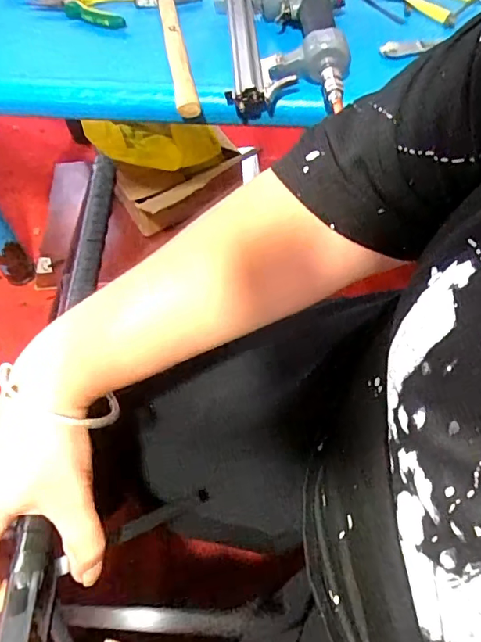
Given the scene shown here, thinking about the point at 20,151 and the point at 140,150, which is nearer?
the point at 140,150

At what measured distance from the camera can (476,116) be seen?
8.73 inches

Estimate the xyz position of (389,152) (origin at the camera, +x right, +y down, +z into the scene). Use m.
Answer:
(0.081, -0.091, 0.256)

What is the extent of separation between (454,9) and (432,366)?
0.644 meters

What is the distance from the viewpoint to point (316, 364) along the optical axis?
1.226ft

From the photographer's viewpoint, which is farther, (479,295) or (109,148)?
(109,148)

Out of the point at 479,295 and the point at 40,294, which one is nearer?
the point at 479,295

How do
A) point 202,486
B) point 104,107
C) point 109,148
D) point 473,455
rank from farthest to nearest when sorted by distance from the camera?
point 109,148 → point 104,107 → point 202,486 → point 473,455

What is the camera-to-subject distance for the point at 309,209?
0.914ft

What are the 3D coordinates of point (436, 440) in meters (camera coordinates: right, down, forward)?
(0.084, 0.051, 0.208)

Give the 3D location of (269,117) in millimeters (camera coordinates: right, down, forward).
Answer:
(35, -247, 576)

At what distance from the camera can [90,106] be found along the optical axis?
591 mm

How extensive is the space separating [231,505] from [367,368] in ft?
0.513

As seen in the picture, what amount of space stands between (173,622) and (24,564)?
0.085 m

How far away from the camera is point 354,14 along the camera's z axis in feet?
2.156

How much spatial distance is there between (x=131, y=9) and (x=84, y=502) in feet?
2.202

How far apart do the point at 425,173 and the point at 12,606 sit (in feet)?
1.007

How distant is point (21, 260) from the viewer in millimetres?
1032

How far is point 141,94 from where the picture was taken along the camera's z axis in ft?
1.911

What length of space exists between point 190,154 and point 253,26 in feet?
1.225

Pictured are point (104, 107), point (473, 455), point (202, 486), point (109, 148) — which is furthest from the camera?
point (109, 148)

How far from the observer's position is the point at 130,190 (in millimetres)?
1012

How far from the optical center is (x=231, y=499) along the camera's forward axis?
1.313ft
